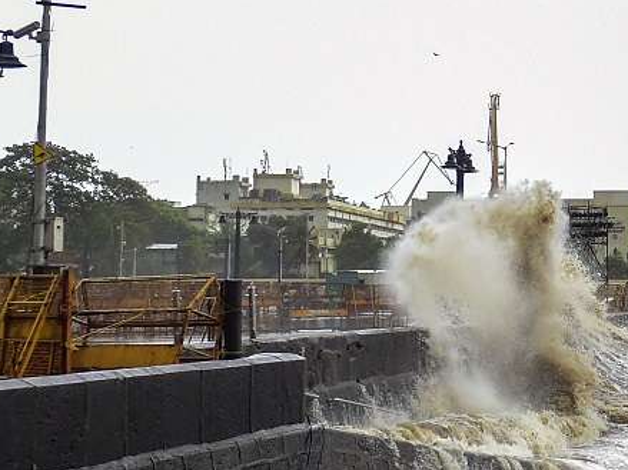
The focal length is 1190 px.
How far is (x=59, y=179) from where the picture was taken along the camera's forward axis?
77.3m

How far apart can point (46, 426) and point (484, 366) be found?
13493 millimetres

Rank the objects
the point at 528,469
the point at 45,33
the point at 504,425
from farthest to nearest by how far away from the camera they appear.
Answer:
the point at 45,33, the point at 504,425, the point at 528,469

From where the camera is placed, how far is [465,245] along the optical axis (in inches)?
956

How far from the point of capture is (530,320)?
2285cm

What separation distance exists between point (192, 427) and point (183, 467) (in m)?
0.35

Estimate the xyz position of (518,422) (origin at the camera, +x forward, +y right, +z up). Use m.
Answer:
(15.32, 2.67, -2.45)

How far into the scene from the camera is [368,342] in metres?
14.9

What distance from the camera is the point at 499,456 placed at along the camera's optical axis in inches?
468

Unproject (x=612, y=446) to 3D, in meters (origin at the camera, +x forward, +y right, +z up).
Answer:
(15.80, 4.05, -2.87)

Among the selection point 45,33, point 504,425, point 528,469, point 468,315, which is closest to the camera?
point 528,469

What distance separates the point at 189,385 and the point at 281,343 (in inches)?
174

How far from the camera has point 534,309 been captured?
23.3 metres

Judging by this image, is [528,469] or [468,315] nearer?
[528,469]

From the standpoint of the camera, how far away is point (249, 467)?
8880 millimetres

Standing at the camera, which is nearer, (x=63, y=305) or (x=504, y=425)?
(x=63, y=305)

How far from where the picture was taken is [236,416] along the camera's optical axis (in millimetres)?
8972

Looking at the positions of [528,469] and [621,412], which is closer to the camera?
[528,469]

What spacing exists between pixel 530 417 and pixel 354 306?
9513 millimetres

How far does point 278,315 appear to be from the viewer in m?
22.8

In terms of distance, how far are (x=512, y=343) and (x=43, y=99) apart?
920cm

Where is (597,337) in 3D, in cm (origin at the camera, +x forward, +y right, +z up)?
(2610, 631, -230)

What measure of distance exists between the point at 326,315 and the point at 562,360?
5471 millimetres
